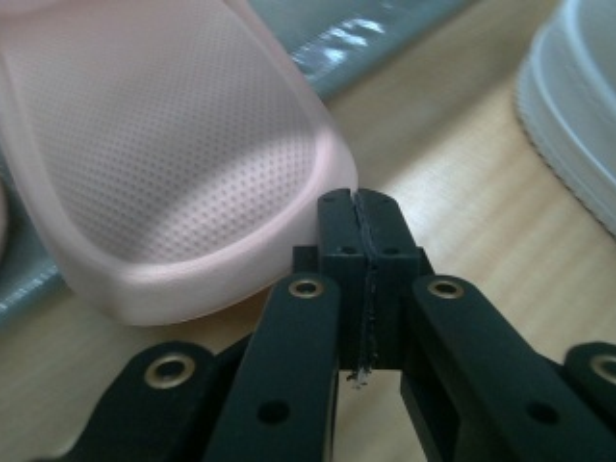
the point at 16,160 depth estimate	10.4 centimeters
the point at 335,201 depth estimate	10.1 centimeters
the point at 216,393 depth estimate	6.2 centimeters
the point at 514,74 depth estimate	17.4 centimeters
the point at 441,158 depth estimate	15.5 centimeters
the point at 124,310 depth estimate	9.5 centimeters
